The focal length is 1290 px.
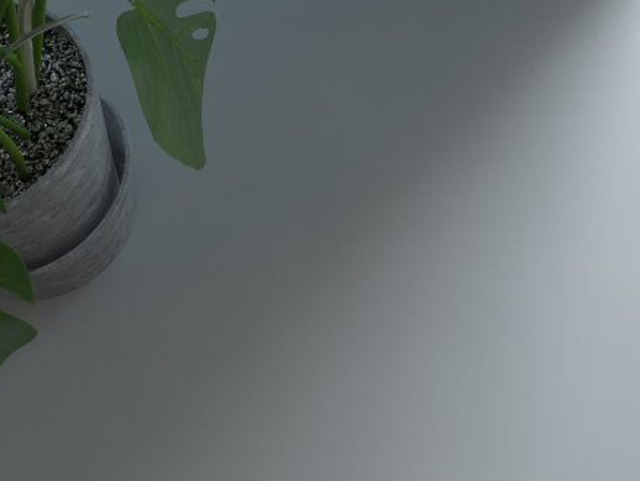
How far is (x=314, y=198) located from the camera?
1684 mm

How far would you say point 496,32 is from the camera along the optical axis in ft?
5.73

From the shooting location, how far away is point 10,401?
1629 millimetres

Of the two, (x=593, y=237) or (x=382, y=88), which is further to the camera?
(x=382, y=88)

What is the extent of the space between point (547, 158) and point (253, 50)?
440 mm

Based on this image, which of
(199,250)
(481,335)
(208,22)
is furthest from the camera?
(199,250)

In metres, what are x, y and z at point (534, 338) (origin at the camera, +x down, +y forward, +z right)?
(0.12, 1.56, 0.26)

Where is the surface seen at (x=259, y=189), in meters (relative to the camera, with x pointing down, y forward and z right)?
(-0.07, 1.70, -0.08)

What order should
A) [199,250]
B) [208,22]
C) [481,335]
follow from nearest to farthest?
[208,22], [481,335], [199,250]

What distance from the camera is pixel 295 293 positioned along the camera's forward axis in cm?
163

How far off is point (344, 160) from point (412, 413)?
0.35 metres

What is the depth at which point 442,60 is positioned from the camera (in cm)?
174

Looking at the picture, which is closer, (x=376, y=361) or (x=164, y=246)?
(x=376, y=361)

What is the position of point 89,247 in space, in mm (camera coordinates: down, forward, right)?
(8, 1589, -282)

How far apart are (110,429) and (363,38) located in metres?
0.62

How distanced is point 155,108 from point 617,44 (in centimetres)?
84

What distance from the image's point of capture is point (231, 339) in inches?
63.7

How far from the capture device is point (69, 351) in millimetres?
1645

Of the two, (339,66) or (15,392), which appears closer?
(15,392)

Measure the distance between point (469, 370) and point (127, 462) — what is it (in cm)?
42

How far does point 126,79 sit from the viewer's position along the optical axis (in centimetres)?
181

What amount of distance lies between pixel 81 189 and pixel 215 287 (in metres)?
0.23

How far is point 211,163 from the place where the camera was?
173 cm
